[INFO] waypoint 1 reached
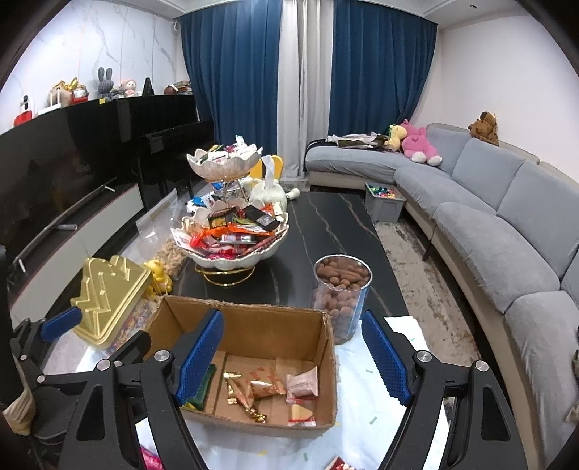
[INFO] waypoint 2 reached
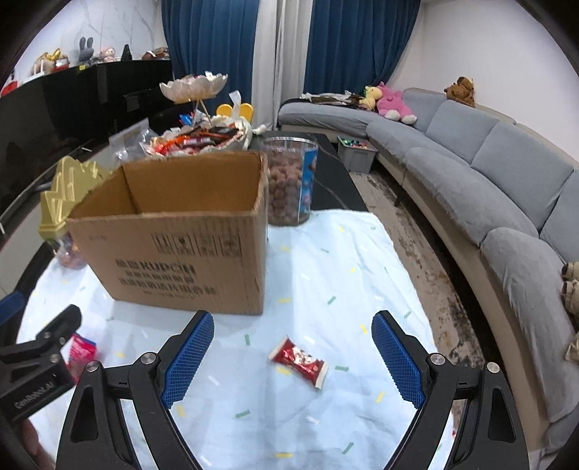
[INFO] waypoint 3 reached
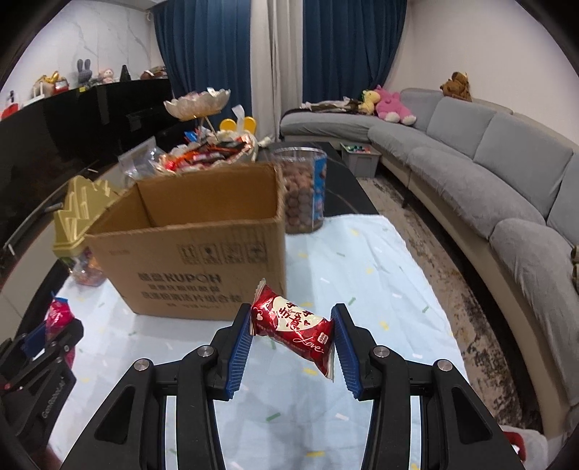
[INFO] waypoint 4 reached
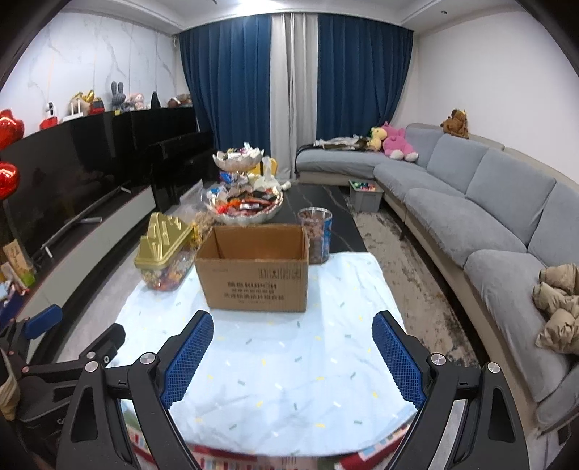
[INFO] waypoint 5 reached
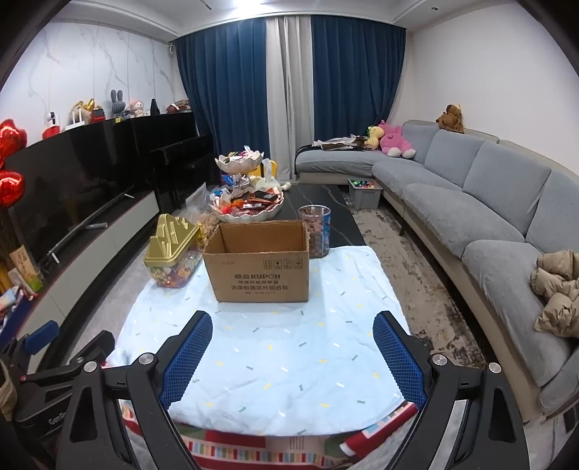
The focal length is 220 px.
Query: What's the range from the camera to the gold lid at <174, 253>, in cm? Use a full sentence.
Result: The distance from the camera to the gold lid at <174, 253> is 55.2cm.
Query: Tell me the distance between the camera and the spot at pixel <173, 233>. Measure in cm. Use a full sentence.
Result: The estimated depth of the spot at pixel <173, 233> from the camera is 57.9cm.
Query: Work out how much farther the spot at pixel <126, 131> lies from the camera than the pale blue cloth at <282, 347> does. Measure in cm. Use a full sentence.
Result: The distance from the camera to the spot at pixel <126, 131> exceeds that to the pale blue cloth at <282, 347> by 89.8cm.
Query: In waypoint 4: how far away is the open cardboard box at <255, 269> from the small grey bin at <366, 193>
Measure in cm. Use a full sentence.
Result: In the real scene, the small grey bin at <366, 193> and the open cardboard box at <255, 269> are separated by 161.3cm, point to point.
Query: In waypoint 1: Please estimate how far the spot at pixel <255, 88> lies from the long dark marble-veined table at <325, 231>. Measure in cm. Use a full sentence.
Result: The real-world distance between the spot at pixel <255, 88> and the long dark marble-veined table at <325, 231> is approximately 212.8cm.
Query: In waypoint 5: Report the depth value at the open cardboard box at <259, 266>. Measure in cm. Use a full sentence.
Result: In camera coordinates, the open cardboard box at <259, 266> has a depth of 46.9cm.
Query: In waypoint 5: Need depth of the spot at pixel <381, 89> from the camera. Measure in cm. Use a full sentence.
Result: The image puts the spot at pixel <381, 89> at a depth of 216.1cm.
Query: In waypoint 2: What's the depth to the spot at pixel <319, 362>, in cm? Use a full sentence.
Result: From the lens, the spot at pixel <319, 362> is about 21.0cm away.
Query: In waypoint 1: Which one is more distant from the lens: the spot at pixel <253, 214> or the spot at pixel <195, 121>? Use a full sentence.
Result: Of the spot at pixel <253, 214> and the spot at pixel <195, 121>, the more remote from the camera is the spot at pixel <195, 121>.
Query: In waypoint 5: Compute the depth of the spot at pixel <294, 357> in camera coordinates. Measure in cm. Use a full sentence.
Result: Relative to the camera, the spot at pixel <294, 357> sits at a depth of 40.8cm.
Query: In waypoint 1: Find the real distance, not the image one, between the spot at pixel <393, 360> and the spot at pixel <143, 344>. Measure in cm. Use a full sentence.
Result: Measured in 3D, the distance from the spot at pixel <393, 360> to the spot at pixel <143, 344> is 15.8cm.
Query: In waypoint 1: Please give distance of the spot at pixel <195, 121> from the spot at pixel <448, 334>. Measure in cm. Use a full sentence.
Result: In the real scene, the spot at pixel <195, 121> and the spot at pixel <448, 334> are separated by 306.6cm, point to point.
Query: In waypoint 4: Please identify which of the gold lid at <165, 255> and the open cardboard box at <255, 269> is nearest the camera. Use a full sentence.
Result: Comparing how far the gold lid at <165, 255> and the open cardboard box at <255, 269> are from the camera, the nearer is the open cardboard box.
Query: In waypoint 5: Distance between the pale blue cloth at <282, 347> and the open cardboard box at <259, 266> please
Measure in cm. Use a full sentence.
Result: The pale blue cloth at <282, 347> and the open cardboard box at <259, 266> are 17.8cm apart.
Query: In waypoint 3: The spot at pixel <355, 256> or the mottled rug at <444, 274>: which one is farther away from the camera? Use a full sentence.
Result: Of the spot at pixel <355, 256> and the mottled rug at <444, 274>, the one sitting further away is the mottled rug at <444, 274>.
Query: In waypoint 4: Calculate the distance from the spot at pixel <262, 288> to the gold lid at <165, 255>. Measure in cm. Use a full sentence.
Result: Measured in 3D, the distance from the spot at pixel <262, 288> to the gold lid at <165, 255> is 28.2cm.
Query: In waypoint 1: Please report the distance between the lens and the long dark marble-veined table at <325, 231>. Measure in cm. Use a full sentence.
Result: The depth at the long dark marble-veined table at <325, 231> is 71.8cm.
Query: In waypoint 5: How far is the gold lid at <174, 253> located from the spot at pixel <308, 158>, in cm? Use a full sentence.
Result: Measured in 3D, the distance from the gold lid at <174, 253> to the spot at pixel <308, 158> is 179.9cm.
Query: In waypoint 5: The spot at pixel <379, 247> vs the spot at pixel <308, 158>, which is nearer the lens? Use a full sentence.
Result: Of the two, the spot at pixel <379, 247> and the spot at pixel <308, 158>, the one nearest the camera is the spot at pixel <379, 247>.
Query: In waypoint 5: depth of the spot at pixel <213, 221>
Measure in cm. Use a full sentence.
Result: The estimated depth of the spot at pixel <213, 221> from the camera is 90.4cm.
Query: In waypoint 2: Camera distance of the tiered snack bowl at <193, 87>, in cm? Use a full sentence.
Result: As far as I can tell, the tiered snack bowl at <193, 87> is 40.6cm from the camera.
